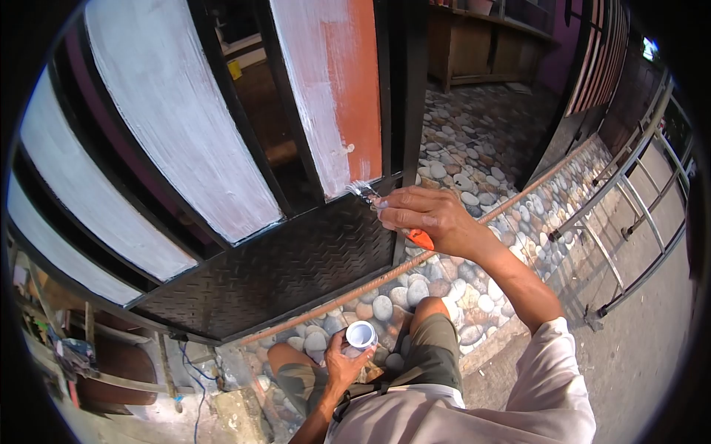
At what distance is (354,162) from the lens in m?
0.313

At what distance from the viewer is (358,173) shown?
33.5 centimetres

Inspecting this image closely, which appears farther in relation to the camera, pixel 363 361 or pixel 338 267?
pixel 338 267

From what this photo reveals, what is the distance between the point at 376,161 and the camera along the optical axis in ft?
1.089

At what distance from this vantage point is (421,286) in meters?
0.761

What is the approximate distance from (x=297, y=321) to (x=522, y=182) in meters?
1.163

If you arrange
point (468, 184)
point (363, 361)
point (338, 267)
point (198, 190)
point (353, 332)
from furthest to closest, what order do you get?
point (468, 184)
point (338, 267)
point (353, 332)
point (363, 361)
point (198, 190)

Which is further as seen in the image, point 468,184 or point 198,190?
point 468,184

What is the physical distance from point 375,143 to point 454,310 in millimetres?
680

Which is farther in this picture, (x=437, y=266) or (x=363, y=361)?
(x=437, y=266)

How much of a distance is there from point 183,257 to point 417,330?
0.606 meters

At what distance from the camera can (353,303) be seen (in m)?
0.746

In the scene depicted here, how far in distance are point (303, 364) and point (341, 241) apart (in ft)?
1.329

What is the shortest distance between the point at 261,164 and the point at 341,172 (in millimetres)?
114

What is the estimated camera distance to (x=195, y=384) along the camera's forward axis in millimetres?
665

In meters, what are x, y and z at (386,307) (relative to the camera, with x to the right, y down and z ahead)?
(0.101, 0.272, 0.735)

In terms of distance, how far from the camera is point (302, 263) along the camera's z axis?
466 millimetres

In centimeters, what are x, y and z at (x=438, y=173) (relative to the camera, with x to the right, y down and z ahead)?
(37.7, -25.2, 99.4)

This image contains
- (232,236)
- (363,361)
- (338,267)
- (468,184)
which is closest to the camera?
(232,236)

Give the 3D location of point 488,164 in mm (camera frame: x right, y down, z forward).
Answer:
(675, -322, 1002)

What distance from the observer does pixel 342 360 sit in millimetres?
392

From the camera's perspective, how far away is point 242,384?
656mm

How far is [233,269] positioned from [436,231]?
0.347m
